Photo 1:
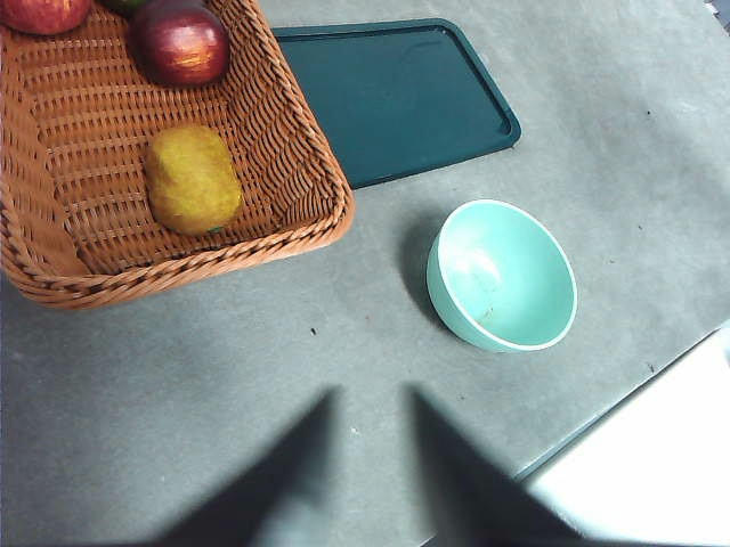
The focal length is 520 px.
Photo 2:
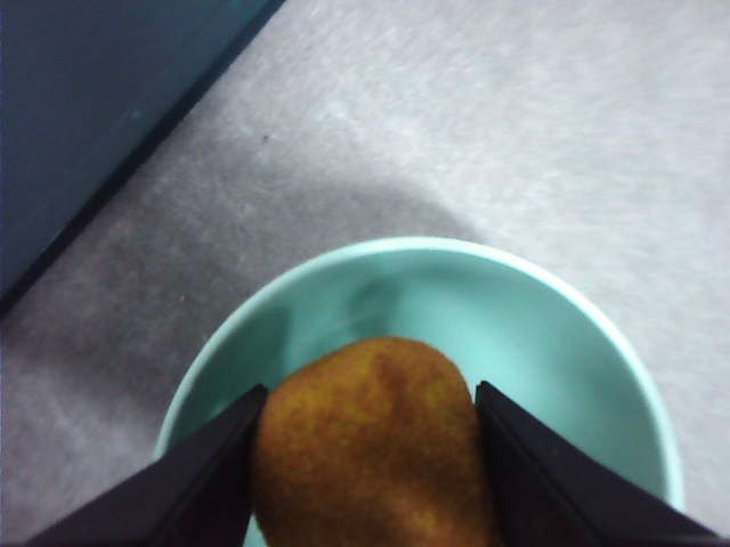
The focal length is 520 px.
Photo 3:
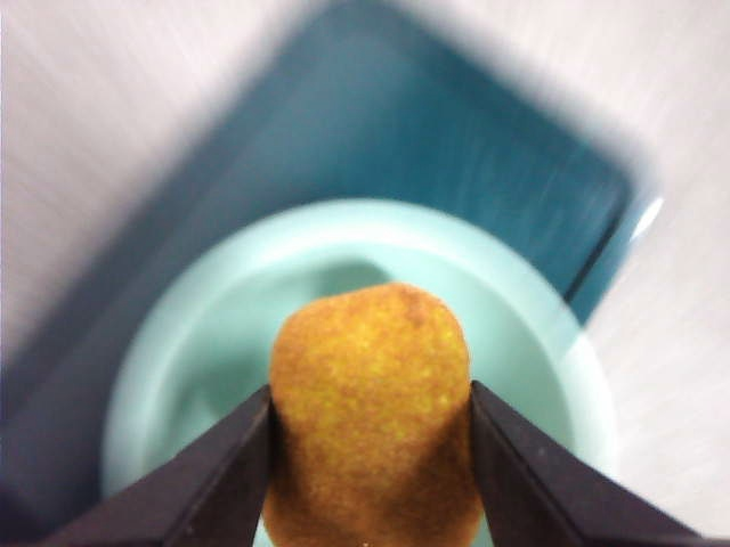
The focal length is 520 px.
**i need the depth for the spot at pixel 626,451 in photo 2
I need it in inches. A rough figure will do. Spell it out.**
Five inches.

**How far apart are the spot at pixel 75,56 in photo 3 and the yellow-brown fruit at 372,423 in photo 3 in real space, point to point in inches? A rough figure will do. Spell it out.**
Eight inches.

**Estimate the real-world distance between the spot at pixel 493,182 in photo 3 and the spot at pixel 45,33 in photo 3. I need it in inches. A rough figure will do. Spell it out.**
Seven inches.

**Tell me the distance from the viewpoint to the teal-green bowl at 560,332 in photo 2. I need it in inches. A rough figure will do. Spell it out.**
Five inches.

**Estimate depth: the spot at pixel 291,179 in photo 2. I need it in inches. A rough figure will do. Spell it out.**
Seven inches.

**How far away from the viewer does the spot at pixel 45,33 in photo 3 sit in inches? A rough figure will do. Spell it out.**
Eight inches.

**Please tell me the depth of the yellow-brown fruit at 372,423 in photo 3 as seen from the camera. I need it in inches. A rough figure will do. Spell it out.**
Four inches.

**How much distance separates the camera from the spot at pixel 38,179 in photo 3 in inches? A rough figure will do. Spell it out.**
Eight inches.

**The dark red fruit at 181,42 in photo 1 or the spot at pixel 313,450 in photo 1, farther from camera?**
The dark red fruit at 181,42 in photo 1.

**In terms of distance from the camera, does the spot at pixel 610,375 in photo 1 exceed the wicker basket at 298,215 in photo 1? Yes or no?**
Yes.

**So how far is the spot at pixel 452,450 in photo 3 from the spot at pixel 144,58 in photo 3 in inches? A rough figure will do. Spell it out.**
Eight inches.

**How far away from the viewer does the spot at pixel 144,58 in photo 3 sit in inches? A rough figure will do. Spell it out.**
Eight inches.

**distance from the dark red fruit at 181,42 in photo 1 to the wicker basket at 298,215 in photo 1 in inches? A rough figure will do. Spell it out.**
Five inches.

